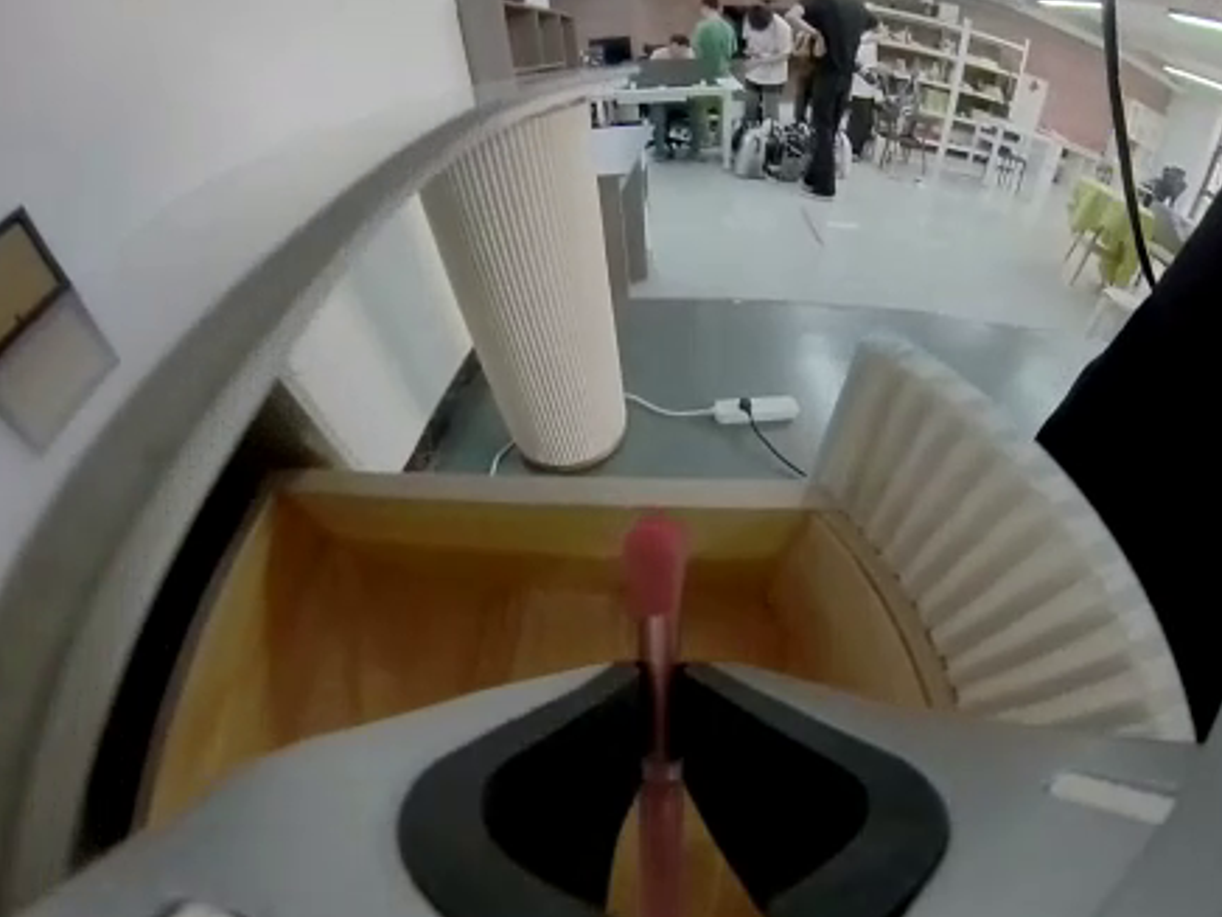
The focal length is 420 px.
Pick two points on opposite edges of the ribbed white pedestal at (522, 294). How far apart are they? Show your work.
Physical size ≈ 26.7 cm
Endpoints: (459, 303), (607, 283)
Apparent size = sqrt((607 - 459)^2 + (303 - 283)^2) = 149 px
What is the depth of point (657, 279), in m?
2.205
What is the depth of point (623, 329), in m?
1.340
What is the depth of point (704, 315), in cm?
136.1
